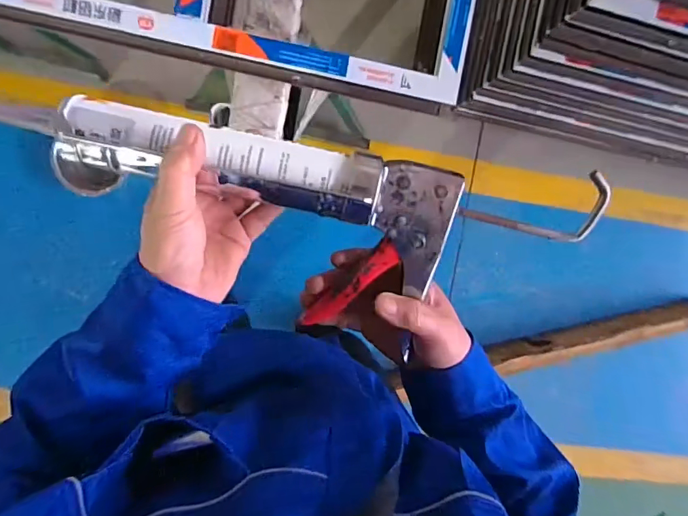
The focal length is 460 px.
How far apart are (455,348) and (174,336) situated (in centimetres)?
22.5

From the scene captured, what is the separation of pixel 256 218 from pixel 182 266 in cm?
8.4

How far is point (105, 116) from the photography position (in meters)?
0.326

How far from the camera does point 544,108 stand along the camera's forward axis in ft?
3.961

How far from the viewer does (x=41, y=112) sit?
1.124 ft

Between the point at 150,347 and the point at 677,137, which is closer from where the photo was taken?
the point at 150,347

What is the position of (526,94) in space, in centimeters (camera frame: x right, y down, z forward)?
(45.4, -40.6, 115.4)

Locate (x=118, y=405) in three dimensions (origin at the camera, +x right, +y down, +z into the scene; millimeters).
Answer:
(-152, 99, 313)

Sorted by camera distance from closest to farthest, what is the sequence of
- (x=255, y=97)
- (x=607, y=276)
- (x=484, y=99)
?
(x=255, y=97), (x=484, y=99), (x=607, y=276)

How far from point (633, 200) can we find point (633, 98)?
0.853 meters

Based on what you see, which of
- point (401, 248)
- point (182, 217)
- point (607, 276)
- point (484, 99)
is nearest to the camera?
point (182, 217)

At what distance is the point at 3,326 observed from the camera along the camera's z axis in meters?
1.640

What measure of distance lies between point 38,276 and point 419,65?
1.638 meters

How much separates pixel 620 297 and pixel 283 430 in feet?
5.656

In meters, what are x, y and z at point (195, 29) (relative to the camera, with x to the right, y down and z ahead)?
(-0.169, -0.260, 0.526)

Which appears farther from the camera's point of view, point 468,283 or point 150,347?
point 468,283

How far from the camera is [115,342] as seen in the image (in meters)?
0.324

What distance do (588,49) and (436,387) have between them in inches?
30.95

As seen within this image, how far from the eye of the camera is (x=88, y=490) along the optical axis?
273 millimetres

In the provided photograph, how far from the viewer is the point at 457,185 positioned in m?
0.346

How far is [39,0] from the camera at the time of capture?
1.680ft

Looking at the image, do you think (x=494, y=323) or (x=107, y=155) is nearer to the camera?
(x=107, y=155)

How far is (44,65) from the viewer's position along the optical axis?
4.357 feet
